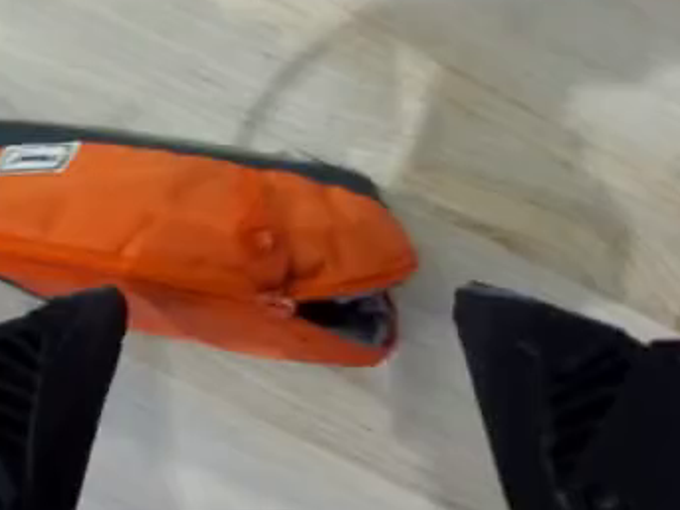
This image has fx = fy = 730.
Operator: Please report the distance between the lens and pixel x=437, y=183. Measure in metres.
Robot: The estimated depth of pixel x=437, y=183 from the camera is 0.349 m.
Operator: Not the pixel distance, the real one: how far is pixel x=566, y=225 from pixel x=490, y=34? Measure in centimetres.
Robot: Measured point to point, pixel x=566, y=225 and pixel x=490, y=34 are 9.5 cm apart.
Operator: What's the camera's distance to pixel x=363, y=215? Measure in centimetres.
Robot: Along the camera's viewing axis, pixel x=363, y=215 is 30.7 cm out.
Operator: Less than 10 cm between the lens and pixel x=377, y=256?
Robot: nope
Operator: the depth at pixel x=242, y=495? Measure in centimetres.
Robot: In camera coordinates, pixel x=242, y=495 has a depth of 39.2 cm.
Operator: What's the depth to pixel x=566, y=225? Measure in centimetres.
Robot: Pixel x=566, y=225 lies at roughly 35.0 cm from the camera.
